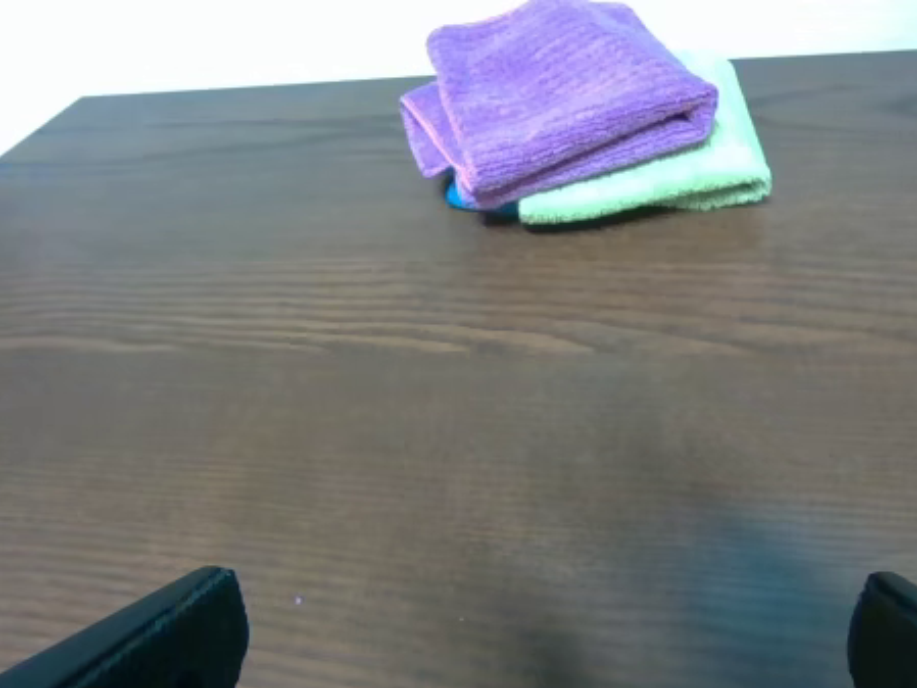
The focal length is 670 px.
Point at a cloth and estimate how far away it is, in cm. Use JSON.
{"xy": [560, 101], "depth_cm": 36.1}
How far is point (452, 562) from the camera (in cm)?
25.1
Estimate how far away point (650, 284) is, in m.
0.355
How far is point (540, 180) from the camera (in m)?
0.366
